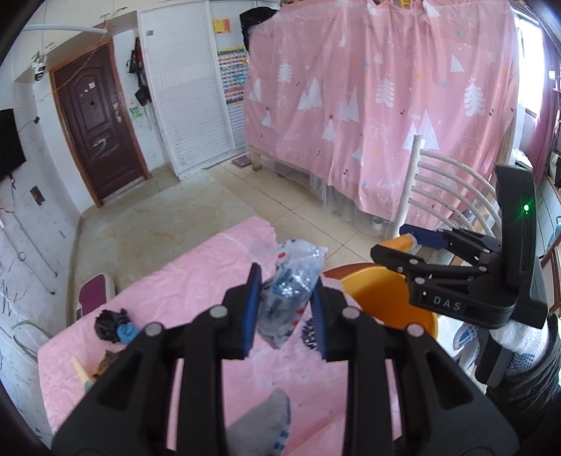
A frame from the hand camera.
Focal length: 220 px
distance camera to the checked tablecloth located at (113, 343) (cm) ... no checked tablecloth in this image
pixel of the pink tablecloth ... (196, 281)
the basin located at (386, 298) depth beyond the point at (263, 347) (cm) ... 22.3
